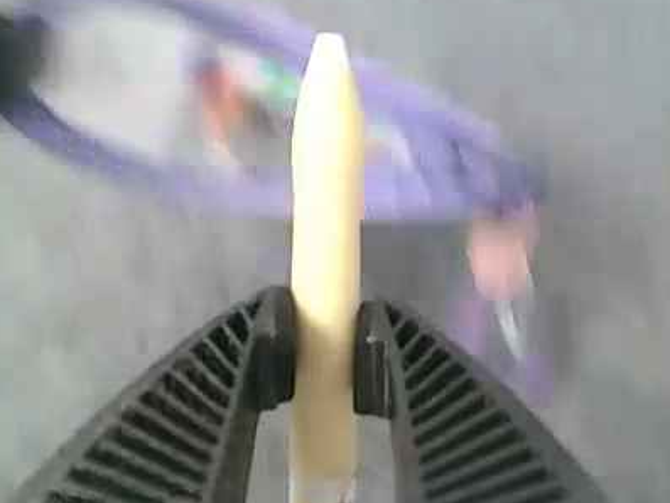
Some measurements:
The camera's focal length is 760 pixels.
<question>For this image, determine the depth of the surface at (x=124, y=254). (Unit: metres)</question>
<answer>About 0.371 metres.</answer>
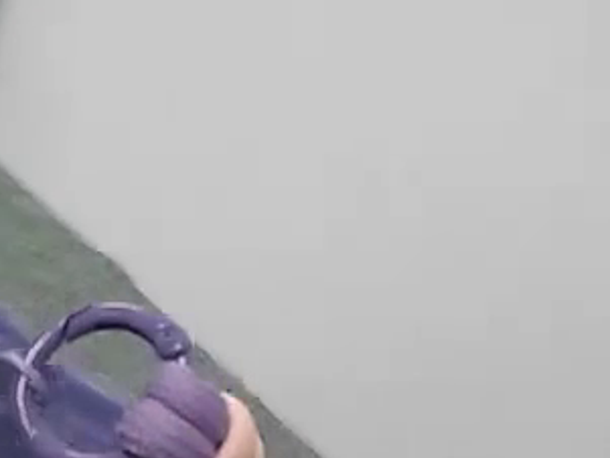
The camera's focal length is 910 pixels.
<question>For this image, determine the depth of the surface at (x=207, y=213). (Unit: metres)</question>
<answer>About 0.564 metres.</answer>
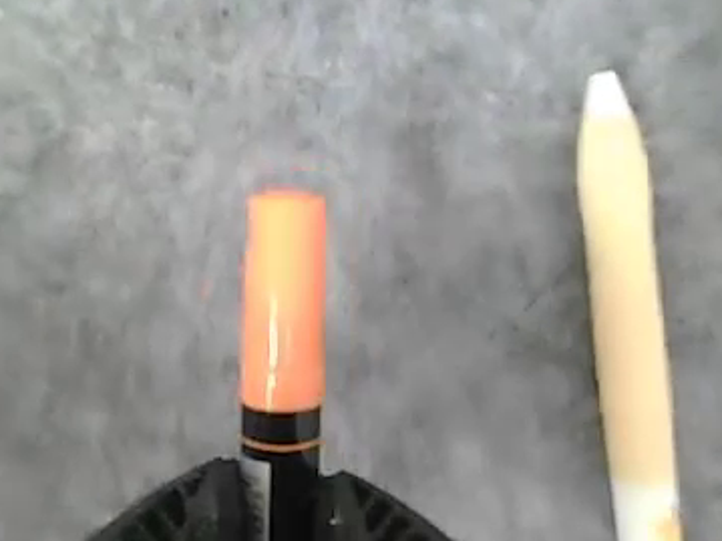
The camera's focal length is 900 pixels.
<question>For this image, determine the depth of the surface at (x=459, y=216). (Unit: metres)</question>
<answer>About 0.153 metres.</answer>
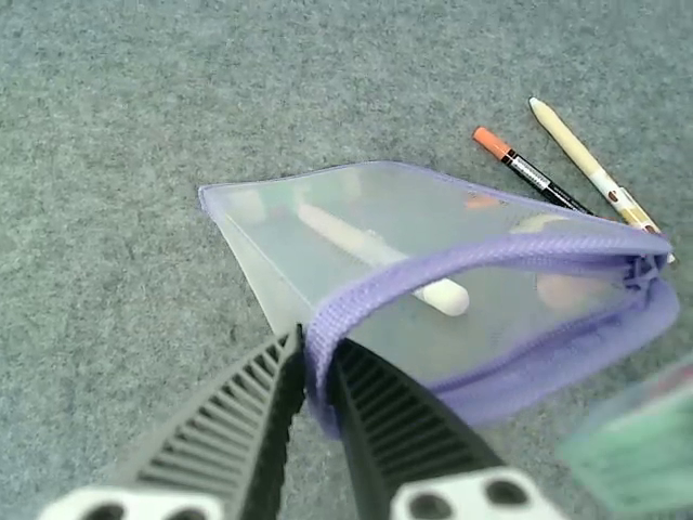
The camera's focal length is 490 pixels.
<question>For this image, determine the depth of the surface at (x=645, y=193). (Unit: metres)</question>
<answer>About 0.346 metres.</answer>
